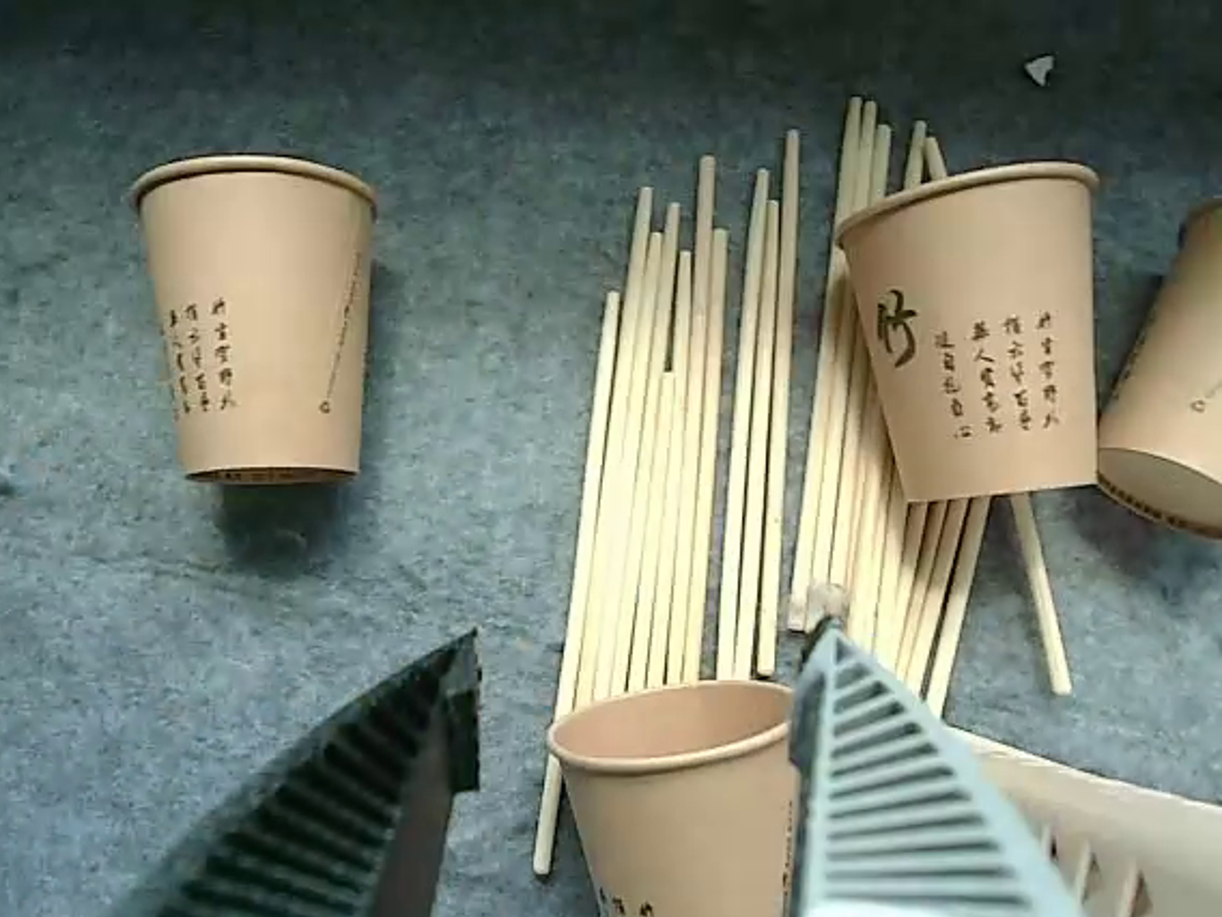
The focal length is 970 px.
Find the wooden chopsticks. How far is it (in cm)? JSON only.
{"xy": [672, 429], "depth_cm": 33.7}
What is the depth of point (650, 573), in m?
0.326
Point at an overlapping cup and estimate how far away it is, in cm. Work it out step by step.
Position in the image: (975, 323)
Endpoints: (964, 174), (985, 496)
Span in the image = √((985 − 964)² + (496 − 174)²) = 323 px
Actual span ≈ 9.4 cm
Distance from the camera = focal length × actual span / span in the image = 970 × 9.4 / 323 = 28.2 cm
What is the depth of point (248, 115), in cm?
35.8
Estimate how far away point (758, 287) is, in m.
0.346
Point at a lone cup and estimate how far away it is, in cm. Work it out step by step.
Position in the image: (265, 313)
Endpoints: (160, 318), (368, 318)
Span in the image = 368 − 160 = 208 px
Actual span ≈ 6.1 cm
Distance from the camera = focal length × actual span / span in the image = 970 × 6.1 / 208 = 28.4 cm
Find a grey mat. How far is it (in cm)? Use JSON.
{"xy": [18, 603], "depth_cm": 32.4}
